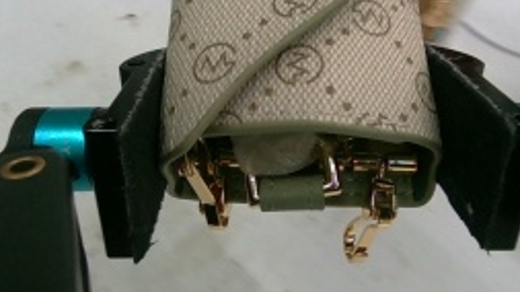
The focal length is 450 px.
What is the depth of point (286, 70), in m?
0.088
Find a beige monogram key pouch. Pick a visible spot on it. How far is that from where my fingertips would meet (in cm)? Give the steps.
Where the fingertips would meet: at (295, 130), depth: about 11.2 cm
Beige monogram key pouch: at (299, 68), depth: about 8.8 cm
Forward = object depth - fingertip depth = 8.8 - 11.2 = -2.4 cm
Right of the fingertips: about -0.1 cm
Down from the fingertips: about -1.4 cm
Distance = sqrt(forward^2 + right^2 + down^2) = sqrt((-2.4)^2 + (-0.1)^2 + (-1.4)^2) = 2.8 cm
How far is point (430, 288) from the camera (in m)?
0.188
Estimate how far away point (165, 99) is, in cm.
9.6
